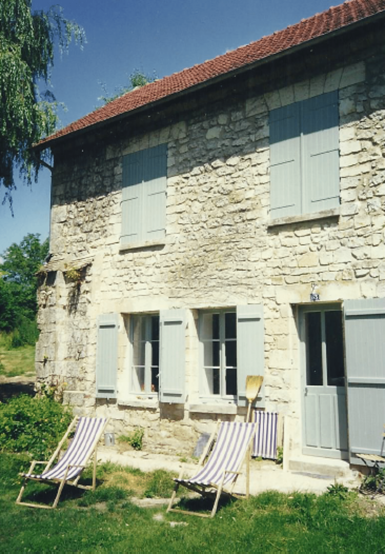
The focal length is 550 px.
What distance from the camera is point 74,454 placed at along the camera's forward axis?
6668 mm

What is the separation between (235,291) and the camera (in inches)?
311

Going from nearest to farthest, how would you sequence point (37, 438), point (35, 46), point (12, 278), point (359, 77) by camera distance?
point (359, 77) < point (37, 438) < point (35, 46) < point (12, 278)

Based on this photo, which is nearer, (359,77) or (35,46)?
(359,77)

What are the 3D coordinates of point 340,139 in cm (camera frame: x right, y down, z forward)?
(191, -178, 711)

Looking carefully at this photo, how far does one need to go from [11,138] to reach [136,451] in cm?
615

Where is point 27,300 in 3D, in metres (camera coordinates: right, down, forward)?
(-8.48, 1.20, 28.34)

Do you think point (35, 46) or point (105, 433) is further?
point (35, 46)

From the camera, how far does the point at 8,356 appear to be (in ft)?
59.1

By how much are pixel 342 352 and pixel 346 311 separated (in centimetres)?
71

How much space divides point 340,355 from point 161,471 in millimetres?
2739

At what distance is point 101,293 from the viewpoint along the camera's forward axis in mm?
9500

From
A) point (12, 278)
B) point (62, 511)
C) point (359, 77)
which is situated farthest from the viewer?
point (12, 278)

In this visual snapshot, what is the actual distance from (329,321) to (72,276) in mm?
4630

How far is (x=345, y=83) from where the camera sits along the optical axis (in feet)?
23.5

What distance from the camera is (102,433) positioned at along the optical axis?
696 cm

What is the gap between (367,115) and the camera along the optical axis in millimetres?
6957

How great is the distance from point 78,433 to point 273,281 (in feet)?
10.7

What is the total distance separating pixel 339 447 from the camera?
22.7 feet

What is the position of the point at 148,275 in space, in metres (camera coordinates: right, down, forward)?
(-0.71, -0.02, 8.91)

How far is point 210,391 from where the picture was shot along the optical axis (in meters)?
8.24

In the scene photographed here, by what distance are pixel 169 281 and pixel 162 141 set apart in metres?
2.36
